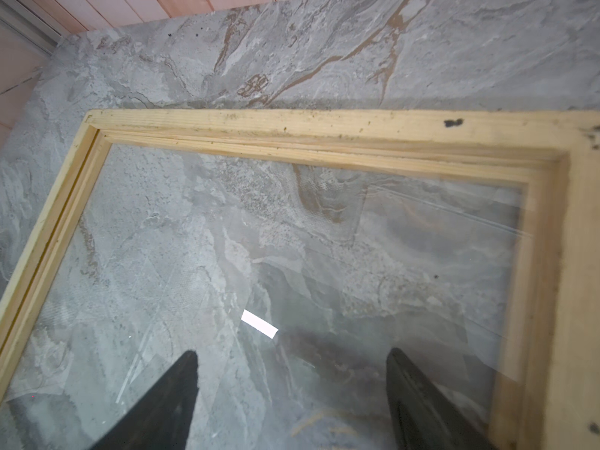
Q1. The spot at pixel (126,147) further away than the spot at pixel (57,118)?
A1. No.

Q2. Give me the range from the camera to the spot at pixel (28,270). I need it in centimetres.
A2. About 19.8 cm.

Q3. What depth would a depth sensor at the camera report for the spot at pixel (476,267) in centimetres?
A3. About 10.2 cm.

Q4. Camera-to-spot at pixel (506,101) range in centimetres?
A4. About 11.4 cm.

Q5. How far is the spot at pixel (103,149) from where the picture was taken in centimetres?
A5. About 22.3 cm.

